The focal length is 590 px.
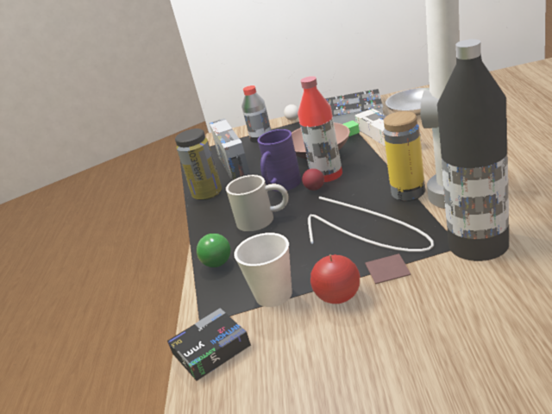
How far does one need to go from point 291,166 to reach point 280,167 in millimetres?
24

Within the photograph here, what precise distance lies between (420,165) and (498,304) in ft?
1.019

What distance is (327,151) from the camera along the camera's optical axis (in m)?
1.139

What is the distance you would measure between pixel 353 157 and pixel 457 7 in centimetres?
42.5

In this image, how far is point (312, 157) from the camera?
3.777ft

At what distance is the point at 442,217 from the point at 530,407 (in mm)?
398

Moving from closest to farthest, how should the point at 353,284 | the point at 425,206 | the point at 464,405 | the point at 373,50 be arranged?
the point at 464,405 → the point at 353,284 → the point at 425,206 → the point at 373,50

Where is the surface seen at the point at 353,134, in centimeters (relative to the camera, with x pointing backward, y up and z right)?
(-133.6, 16.3, 17.5)

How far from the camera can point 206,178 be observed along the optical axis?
3.894 ft

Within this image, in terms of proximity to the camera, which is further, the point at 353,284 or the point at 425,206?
the point at 425,206

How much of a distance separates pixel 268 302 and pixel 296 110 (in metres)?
0.712

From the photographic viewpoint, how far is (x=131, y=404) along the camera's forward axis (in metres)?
2.036

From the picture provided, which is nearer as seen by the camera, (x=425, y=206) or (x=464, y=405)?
(x=464, y=405)

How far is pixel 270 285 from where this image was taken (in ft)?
2.770

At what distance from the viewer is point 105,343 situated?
2355mm

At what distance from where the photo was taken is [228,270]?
97.8 centimetres

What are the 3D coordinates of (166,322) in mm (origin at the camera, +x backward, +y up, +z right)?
(-2391, -468, -447)

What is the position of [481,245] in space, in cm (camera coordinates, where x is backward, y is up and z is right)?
(-84.6, -5.5, 29.6)

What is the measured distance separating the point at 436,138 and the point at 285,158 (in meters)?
0.307

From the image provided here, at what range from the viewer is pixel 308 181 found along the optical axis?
1.127 meters

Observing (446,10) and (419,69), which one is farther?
(419,69)

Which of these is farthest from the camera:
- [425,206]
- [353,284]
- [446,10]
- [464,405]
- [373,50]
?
[373,50]

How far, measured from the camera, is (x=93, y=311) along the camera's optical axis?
100.82 inches
